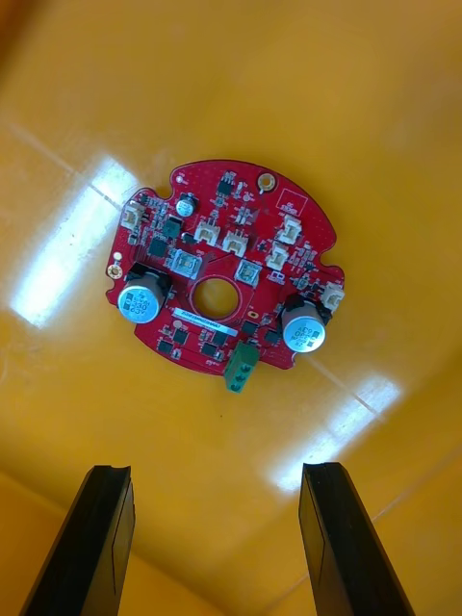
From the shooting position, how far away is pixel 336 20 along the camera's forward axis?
133 mm

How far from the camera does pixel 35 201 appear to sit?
0.153 m

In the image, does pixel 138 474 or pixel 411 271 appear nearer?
pixel 411 271

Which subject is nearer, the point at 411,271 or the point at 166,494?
the point at 411,271

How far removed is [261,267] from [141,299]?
4.8 centimetres

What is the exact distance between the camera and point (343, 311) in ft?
0.537

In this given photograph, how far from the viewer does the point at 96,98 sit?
0.464 feet

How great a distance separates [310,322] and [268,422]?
66mm

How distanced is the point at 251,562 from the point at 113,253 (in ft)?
0.607

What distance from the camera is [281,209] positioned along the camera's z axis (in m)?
0.138

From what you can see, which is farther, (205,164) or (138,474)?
(138,474)

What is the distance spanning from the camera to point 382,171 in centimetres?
14.7

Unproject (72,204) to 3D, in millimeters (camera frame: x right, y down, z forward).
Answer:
(-60, -38, 153)

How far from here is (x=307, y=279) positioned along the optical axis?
148 mm

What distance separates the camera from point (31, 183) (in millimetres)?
151

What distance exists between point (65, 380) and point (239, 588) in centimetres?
15.8

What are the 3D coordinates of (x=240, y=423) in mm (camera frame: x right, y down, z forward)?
(9, 60, 182)

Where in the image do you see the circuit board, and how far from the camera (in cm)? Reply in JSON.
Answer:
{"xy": [223, 274], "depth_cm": 15.0}
